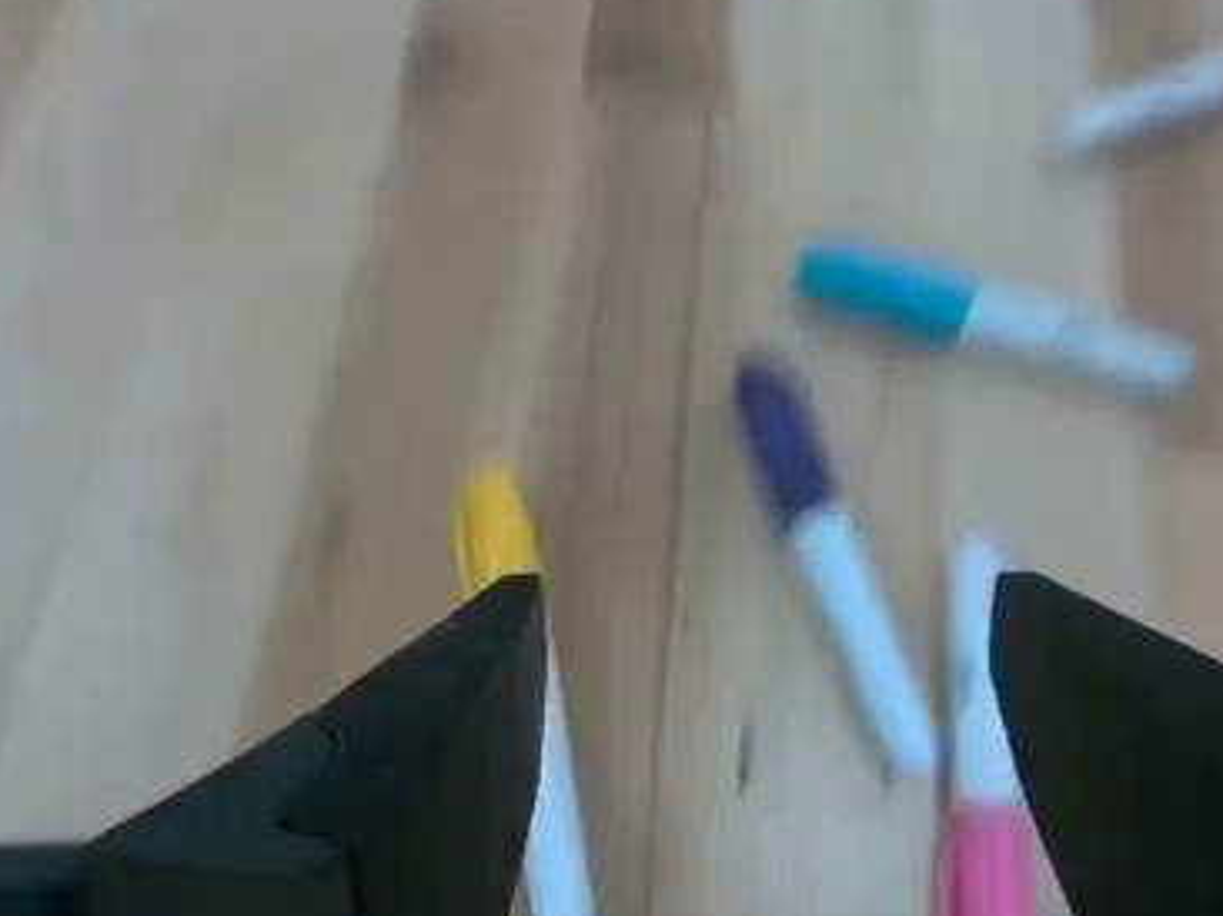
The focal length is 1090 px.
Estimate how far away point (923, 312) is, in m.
0.23
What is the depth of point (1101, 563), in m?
0.22
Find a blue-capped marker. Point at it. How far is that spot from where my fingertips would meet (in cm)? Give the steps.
Where the fingertips would meet: pixel (769, 608), depth ≈ 10.9 cm
Blue-capped marker: pixel (910, 295), depth ≈ 23.3 cm
Forward = object depth − fingertip depth = 23.3 − 10.9 = 12.4 cm
Right of the fingertips ≈ 4.2 cm
Down from the fingertips ≈ -4.6 cm
Distance = √(forward² + right² + down²) = √(12.4² + 4.2² + (-4.6)²) = 13.9 cm
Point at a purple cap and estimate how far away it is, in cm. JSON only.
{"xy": [770, 396], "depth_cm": 22.8}
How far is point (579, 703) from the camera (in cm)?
20.4
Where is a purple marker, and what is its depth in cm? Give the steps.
Location: (813, 516)
Edges: (750, 354), (917, 773)
Span in the image = √((917 − 750)² + (773 − 354)²) = 451 px
True span ≈ 9.0 cm
Distance from the camera = focal length × true span / span in the image = 1090 × 9.0 / 451 = 21.8 cm
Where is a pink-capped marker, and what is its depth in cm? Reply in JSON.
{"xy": [984, 857], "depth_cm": 18.9}
